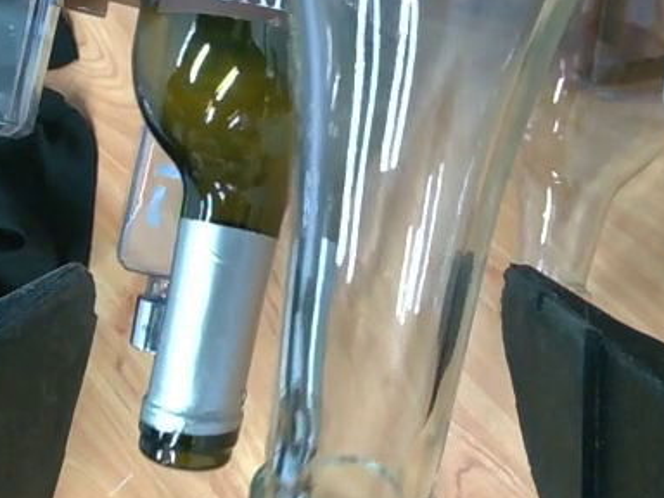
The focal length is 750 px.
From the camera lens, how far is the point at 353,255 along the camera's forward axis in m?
0.117

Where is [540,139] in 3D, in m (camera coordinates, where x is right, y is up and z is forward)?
(0.070, 0.037, 0.249)

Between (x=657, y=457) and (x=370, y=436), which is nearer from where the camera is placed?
(x=657, y=457)

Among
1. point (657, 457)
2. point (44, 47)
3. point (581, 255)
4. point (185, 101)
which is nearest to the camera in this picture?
point (657, 457)

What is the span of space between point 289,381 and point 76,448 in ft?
1.183

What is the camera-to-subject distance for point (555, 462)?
117 mm

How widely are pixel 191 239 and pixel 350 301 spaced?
0.323 ft

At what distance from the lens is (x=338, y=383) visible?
0.397 ft

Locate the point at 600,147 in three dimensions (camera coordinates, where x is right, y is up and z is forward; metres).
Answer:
(0.089, 0.034, 0.245)

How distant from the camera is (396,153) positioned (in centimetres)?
11.3

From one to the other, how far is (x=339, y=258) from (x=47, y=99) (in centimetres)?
38.0

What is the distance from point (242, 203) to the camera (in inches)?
7.99

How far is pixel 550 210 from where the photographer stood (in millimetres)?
253

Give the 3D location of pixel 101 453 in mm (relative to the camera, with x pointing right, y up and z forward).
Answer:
(-132, -116, 433)

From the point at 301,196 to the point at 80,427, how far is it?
368mm

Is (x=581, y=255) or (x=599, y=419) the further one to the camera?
(x=581, y=255)

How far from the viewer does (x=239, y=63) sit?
0.188 meters

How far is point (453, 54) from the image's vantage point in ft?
0.362

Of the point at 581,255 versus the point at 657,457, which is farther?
the point at 581,255

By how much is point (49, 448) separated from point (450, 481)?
246 mm

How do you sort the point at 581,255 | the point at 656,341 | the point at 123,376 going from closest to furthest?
the point at 656,341, the point at 581,255, the point at 123,376

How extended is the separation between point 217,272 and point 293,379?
0.087 m

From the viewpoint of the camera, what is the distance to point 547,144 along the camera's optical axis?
24.9 centimetres
